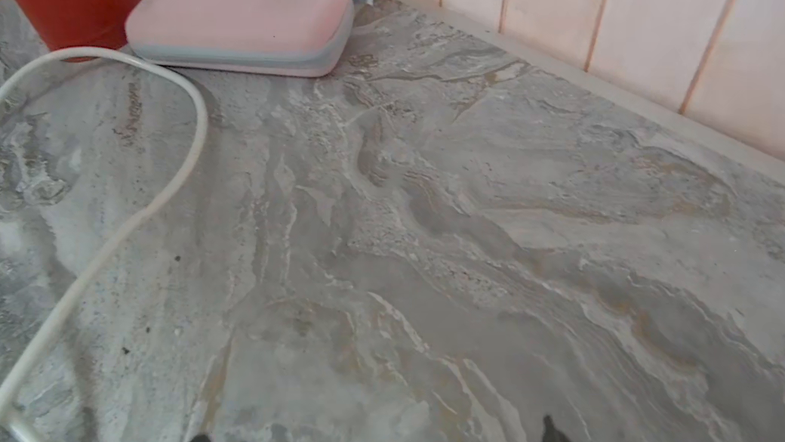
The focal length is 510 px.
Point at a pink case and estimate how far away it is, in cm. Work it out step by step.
Position in the image: (245, 24)
Opposite edges: (126, 27), (351, 27)
Span in the image = 351 - 126 = 225 px
Physical span ≈ 17.5 cm
Depth = focal length × physical span / span in the image = 510 × 17.5 / 225 = 39.7 cm
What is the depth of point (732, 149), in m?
0.297
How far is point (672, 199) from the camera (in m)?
0.277
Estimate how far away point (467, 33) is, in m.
0.395
